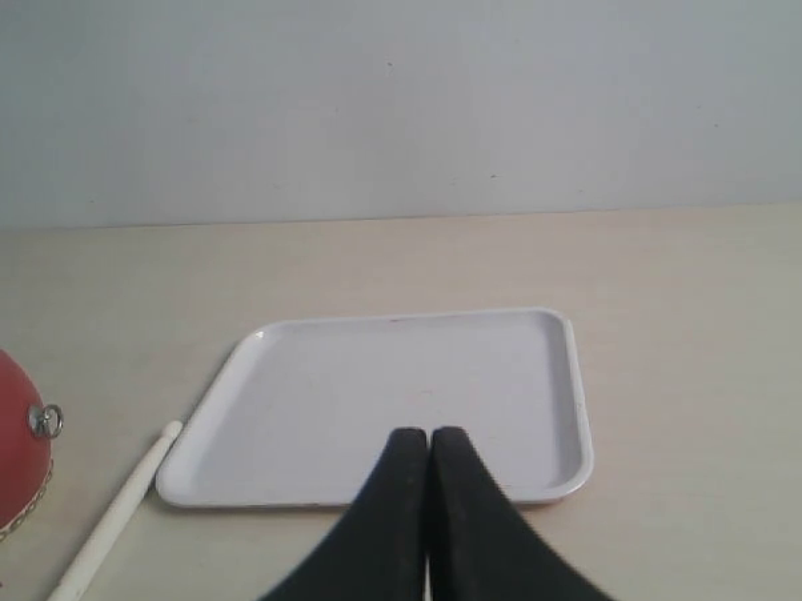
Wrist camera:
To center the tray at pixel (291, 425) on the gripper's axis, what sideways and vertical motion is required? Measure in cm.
8.7 cm left, 16.3 cm down

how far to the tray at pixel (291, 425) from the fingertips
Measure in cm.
33.6 cm

